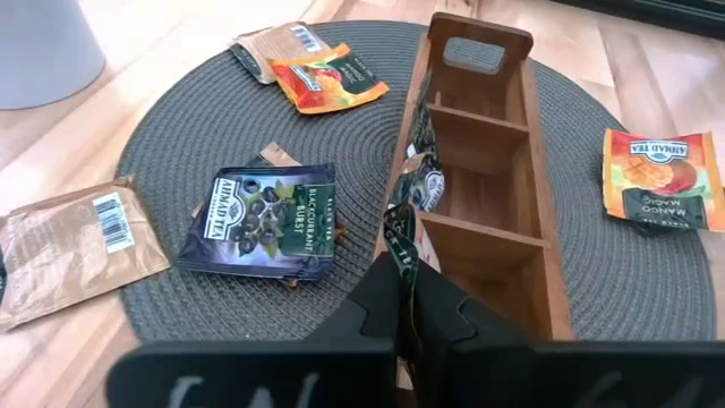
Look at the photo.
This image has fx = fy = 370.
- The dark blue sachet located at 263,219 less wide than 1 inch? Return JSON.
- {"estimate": false}
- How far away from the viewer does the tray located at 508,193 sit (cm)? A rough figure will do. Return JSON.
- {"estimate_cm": 22}
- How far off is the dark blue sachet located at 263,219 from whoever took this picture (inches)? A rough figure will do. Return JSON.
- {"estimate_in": 7}
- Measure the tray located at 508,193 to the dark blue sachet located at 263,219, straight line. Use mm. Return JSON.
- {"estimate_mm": 140}
